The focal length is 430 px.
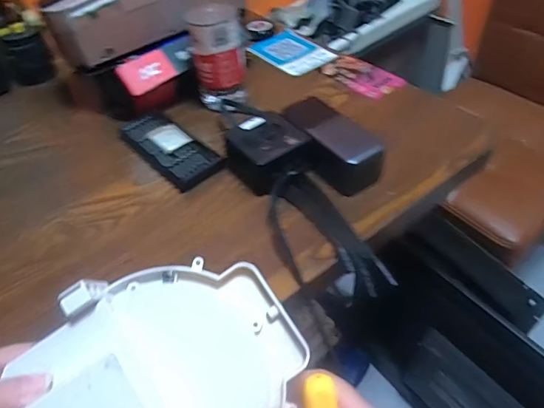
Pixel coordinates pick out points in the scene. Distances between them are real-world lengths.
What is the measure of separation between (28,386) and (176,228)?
239 mm

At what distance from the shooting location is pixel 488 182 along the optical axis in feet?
3.031

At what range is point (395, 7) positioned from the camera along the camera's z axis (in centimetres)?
94.4

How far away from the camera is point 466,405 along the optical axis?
0.790 meters

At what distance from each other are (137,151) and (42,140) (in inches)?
6.38

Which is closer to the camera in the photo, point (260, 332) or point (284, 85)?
point (260, 332)

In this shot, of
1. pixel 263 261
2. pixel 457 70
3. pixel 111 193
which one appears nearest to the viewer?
pixel 263 261

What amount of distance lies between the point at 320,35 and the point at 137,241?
629 mm

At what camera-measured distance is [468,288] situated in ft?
2.892

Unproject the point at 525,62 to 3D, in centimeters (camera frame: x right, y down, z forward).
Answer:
(56.1, -31.4, 94.7)

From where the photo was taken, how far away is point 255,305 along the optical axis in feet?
0.887

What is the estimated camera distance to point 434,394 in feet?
2.821

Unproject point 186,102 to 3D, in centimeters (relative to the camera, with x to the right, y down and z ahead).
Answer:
(-12.4, -14.8, 62.2)

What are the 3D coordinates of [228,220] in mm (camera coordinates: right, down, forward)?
(-47, 18, 465)

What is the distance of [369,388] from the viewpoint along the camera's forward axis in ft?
3.524

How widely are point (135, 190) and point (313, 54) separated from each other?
371 mm

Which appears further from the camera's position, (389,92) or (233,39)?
(389,92)

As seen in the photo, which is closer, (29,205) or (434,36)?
(29,205)

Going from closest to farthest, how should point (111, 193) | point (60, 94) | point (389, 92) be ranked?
point (111, 193) < point (389, 92) < point (60, 94)

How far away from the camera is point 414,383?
0.909 meters

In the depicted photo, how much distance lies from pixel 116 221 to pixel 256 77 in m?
0.323

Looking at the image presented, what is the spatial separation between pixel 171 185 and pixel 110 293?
25.3 cm

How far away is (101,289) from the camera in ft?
0.870
